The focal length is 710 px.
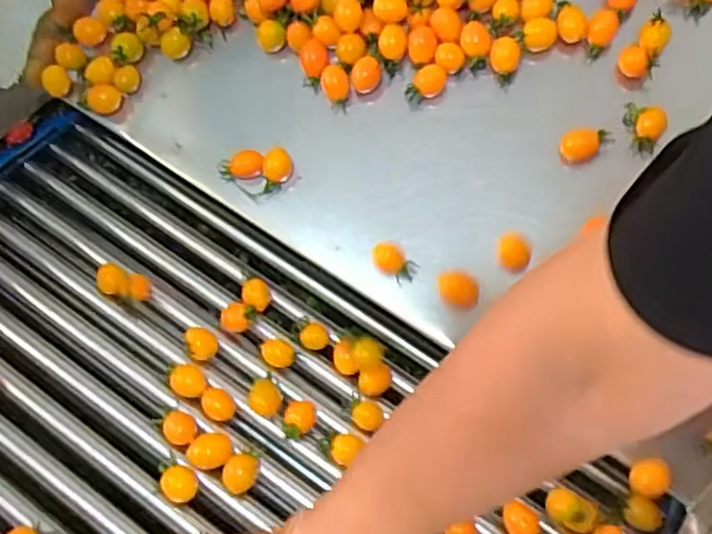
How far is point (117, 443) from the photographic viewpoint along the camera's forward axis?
54.7 centimetres

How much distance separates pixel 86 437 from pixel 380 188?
0.30 m

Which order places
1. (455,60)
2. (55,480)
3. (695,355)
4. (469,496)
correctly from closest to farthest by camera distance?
(695,355)
(469,496)
(55,480)
(455,60)

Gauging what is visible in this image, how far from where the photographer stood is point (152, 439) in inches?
21.61

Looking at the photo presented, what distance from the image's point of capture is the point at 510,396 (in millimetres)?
280

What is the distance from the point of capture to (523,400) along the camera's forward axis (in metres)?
0.28

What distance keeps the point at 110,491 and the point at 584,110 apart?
48.0 cm

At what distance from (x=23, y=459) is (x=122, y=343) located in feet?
0.37

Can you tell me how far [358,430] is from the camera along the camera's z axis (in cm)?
55.3

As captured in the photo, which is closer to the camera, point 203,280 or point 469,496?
point 469,496

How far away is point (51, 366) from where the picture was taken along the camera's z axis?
22.27 inches

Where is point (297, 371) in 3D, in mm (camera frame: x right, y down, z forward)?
(-48, 87, 591)

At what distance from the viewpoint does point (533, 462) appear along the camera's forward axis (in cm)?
29.5

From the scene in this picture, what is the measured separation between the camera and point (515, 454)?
0.29 metres

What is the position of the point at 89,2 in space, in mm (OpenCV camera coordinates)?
(-238, -237, 634)

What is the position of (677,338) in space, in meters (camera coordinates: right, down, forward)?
(0.101, 0.022, 0.221)

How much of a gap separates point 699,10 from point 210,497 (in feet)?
1.78

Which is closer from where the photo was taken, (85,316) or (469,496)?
(469,496)

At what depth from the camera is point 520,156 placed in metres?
0.59

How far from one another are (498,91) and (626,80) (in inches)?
4.03

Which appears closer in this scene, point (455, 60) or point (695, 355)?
point (695, 355)

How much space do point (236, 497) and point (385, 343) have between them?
0.18m

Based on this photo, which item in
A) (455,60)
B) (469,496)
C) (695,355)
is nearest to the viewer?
(695,355)
